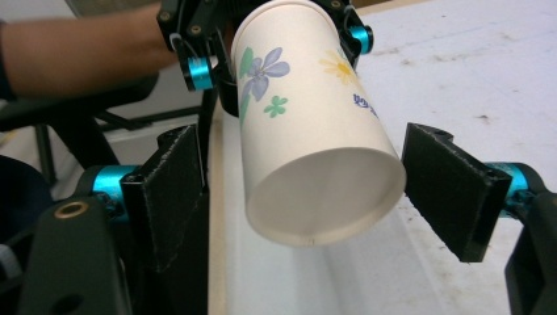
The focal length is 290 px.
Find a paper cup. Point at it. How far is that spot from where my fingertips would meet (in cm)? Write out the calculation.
Where the fingertips would meet: pixel (300, 173), depth: about 11.2 cm
Paper cup: pixel (326, 175), depth: about 8.7 cm
Ahead = object depth - fingertip depth = 8.7 - 11.2 = -2.5 cm
Right of the fingertips: about 0.6 cm
Down from the fingertips: about -0.1 cm
Distance = sqrt(ahead^2 + right^2 + down^2) = sqrt((-2.5)^2 + 0.6^2 + (-0.1)^2) = 2.6 cm
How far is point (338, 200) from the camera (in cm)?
8.7
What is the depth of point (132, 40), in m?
0.306
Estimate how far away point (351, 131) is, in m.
0.084
